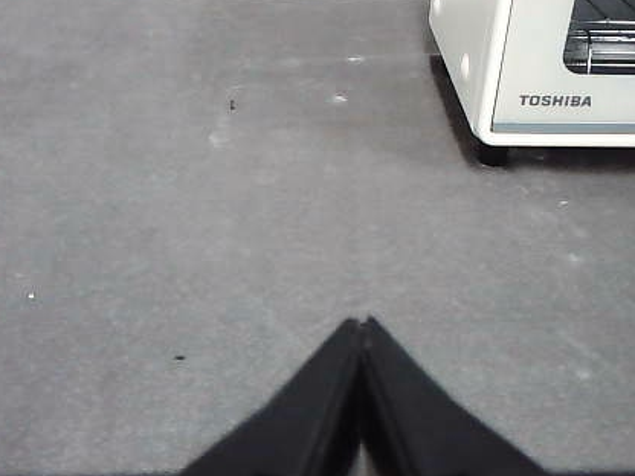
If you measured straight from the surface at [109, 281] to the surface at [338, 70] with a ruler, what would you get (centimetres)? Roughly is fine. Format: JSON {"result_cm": 28}
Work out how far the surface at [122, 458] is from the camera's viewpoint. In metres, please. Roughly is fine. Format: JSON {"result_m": 0.25}
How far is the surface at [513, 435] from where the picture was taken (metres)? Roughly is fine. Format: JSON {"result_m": 0.26}
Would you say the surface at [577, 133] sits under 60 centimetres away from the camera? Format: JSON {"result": true}
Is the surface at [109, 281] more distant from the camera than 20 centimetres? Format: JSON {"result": true}
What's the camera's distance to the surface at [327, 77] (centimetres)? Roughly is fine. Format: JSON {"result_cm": 53}
